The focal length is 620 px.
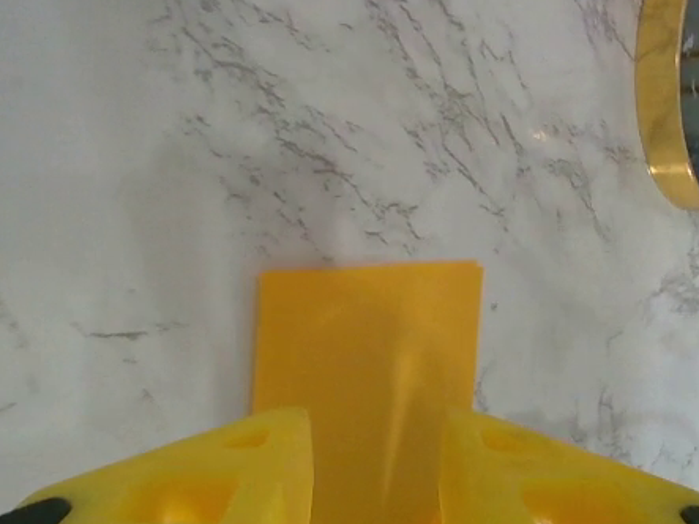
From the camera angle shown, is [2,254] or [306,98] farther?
[306,98]

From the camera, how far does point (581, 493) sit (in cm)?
7.0

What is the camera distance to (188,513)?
0.243 feet

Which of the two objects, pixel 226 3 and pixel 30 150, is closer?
pixel 30 150

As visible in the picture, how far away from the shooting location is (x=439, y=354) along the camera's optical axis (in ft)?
0.736

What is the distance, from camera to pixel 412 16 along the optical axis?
0.198 m

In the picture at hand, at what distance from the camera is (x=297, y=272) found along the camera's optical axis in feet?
0.592

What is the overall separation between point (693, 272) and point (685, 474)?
0.134 meters

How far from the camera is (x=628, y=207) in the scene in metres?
0.303

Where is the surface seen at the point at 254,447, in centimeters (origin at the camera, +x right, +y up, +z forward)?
(-1.2, -2.3, 7.8)

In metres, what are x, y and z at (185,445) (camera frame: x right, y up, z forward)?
(-0.021, -0.023, 0.078)

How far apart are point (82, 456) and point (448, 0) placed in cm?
17.7

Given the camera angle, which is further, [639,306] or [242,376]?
[639,306]

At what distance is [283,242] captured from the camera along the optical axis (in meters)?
0.177

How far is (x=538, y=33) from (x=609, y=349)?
160 mm

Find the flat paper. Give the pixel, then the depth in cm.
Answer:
[368, 329], 20.1 cm

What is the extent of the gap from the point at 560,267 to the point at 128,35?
7.88 inches

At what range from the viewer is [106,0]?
13.9cm
